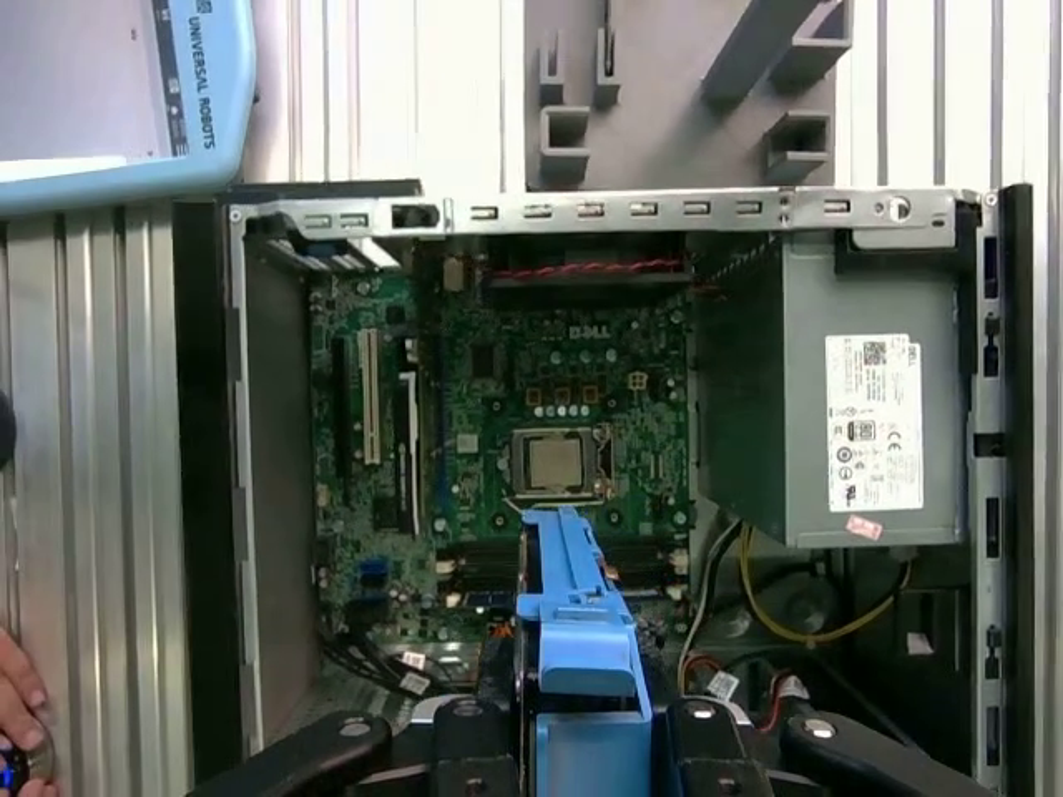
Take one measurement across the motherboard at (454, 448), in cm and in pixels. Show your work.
Real span ≈ 24.2 cm
Opposite edges: (316, 452), (688, 443)
Span in pixels = √((688 − 316)² + (452 − 443)²) = 372 px
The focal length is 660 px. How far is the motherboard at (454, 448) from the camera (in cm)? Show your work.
Distance = focal length × real span ÷ span in pixels = 660 × 24.2 ÷ 372 = 42.9 cm
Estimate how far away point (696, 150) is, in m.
0.434
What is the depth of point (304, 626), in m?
0.406
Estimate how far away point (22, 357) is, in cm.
44.1
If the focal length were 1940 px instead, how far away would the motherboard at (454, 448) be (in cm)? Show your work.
Distance = focal length × real span ÷ span in pixels = 1940 × 24.2 ÷ 372 = 126.2 cm
